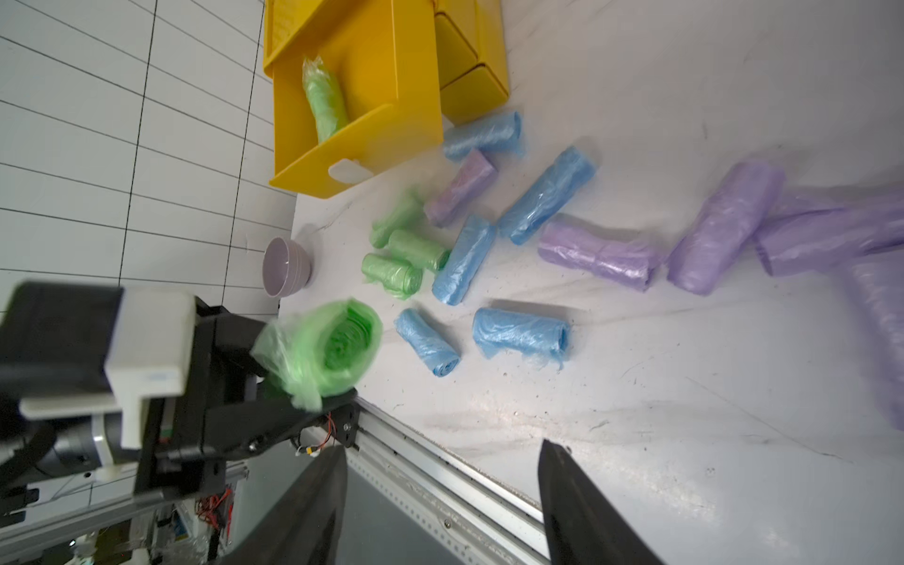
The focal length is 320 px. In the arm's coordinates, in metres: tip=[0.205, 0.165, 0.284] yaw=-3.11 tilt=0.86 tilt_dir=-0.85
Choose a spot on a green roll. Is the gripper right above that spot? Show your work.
Green roll: at (400, 277)
Where the gripper would land: (607, 377)
Gap right in the picture ≈ -0.256 m
Gap up in the picture ≈ 0.114 m
Picture right, in the arm's axes = (cos(yaw), sin(yaw)) = (cos(-3.11), sin(-3.11)) = (-1.000, -0.032)
Picture up, in the arm's axes = (-sin(yaw), cos(yaw)) = (0.032, -1.000)
Move = gap right × picture right + gap up × picture up = -0.256 × (-1.000, -0.032) + 0.114 × (0.032, -1.000) = (0.260, -0.106) m
Goal = tip + move = (0.205, 0.165) + (0.260, -0.106) = (0.465, 0.059) m
Distance to move = √(0.260² + (-0.106)²) = 0.281 m
Lined up (within 0.02 m)? 0.281 ≥ 0.02, so no
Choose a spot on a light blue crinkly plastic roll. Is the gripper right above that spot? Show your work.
Light blue crinkly plastic roll: at (428, 344)
Where the gripper would land: (607, 377)
Gap right in the picture ≈ -0.201 m
Gap up in the picture ≈ 0.027 m
Picture right, in the arm's axes = (cos(yaw), sin(yaw)) = (cos(-3.11), sin(-3.11)) = (-1.000, -0.032)
Picture up, in the arm's axes = (-sin(yaw), cos(yaw)) = (0.032, -1.000)
Move = gap right × picture right + gap up × picture up = -0.201 × (-1.000, -0.032) + 0.027 × (0.032, -1.000) = (0.202, -0.021) m
Goal = tip + move = (0.205, 0.165) + (0.202, -0.021) = (0.407, 0.144) m
Distance to move = √(0.202² + (-0.021)²) = 0.203 m
Lined up (within 0.02 m)? 0.203 ≥ 0.02, so no
